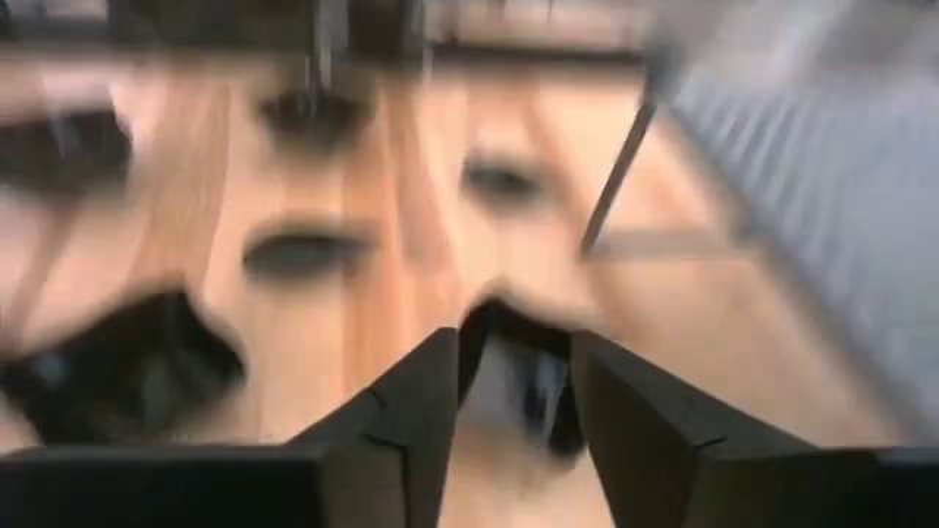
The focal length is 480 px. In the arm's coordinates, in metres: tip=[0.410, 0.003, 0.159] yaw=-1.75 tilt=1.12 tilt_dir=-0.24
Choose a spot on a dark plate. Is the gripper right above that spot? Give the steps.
Dark plate: at (523, 385)
Spot straight below the gripper: below the picture
Offset right in the picture ≈ 0.043 m
Offset up in the picture ≈ 0.085 m
Picture right, in the arm's axes = (cos(yaw), sin(yaw)) = (cos(-1.75), sin(-1.75)) = (-0.178, -0.984)
Picture up, in the arm's axes = (-sin(yaw), cos(yaw)) = (0.984, -0.178)
Move = offset right · picture right + offset up · picture up = 0.043 · (-0.178, -0.984) + 0.085 · (0.984, -0.178) = (0.076, -0.057) m
Goal = tip + move = (0.410, 0.003) + (0.076, -0.057) = (0.486, -0.054) m
Length of the move = √(0.076² + (-0.057)²) = 0.095 m
Lined up (within 0.02 m)? 0.095 ≥ 0.02, so no
